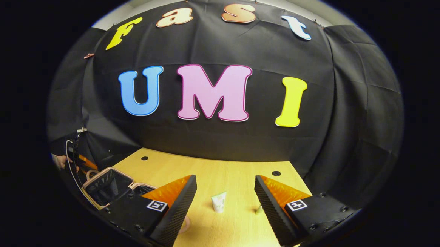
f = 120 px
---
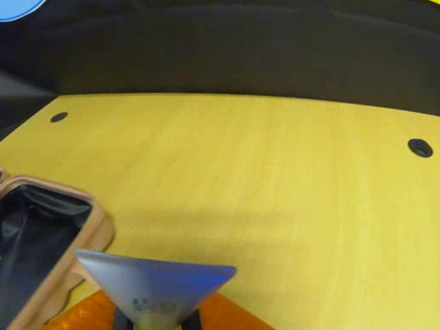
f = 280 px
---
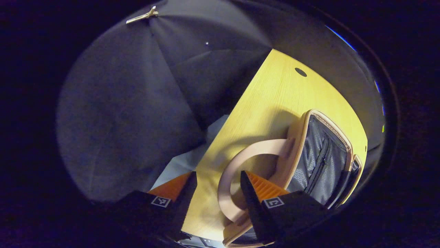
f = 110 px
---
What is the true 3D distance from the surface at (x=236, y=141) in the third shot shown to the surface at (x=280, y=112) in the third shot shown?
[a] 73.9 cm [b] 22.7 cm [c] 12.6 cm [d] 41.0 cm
[c] 12.6 cm
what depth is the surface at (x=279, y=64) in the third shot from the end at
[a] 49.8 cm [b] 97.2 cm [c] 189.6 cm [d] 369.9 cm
[a] 49.8 cm
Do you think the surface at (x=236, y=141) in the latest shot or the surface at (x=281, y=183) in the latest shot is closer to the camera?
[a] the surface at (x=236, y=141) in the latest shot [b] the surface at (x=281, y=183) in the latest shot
[b] the surface at (x=281, y=183) in the latest shot
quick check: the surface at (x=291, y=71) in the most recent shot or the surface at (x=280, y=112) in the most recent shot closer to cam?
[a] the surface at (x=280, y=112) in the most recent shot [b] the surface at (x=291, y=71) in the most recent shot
[a] the surface at (x=280, y=112) in the most recent shot
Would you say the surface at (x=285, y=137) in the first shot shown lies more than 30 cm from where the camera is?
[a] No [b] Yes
[b] Yes
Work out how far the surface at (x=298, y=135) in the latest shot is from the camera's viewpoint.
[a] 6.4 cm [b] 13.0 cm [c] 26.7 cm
[b] 13.0 cm
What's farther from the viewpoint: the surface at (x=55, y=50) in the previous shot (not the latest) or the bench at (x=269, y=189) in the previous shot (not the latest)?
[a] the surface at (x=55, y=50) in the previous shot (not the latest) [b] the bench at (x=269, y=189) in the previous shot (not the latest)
[a] the surface at (x=55, y=50) in the previous shot (not the latest)
